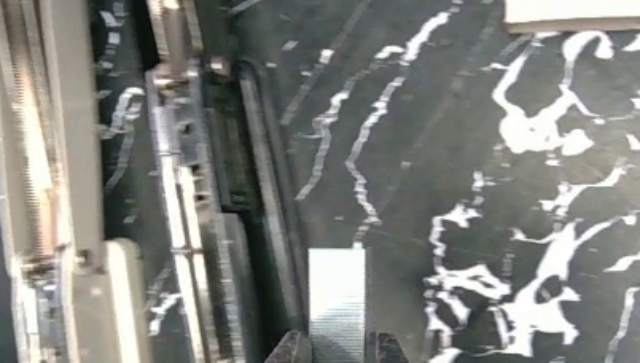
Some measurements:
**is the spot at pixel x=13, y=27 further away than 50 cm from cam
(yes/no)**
No.

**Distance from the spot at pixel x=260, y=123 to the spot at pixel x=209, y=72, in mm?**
22

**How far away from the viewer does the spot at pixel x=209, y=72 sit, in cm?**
20.2

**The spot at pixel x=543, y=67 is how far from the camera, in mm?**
194

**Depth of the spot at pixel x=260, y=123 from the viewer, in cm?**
21.4

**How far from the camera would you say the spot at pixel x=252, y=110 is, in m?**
0.214

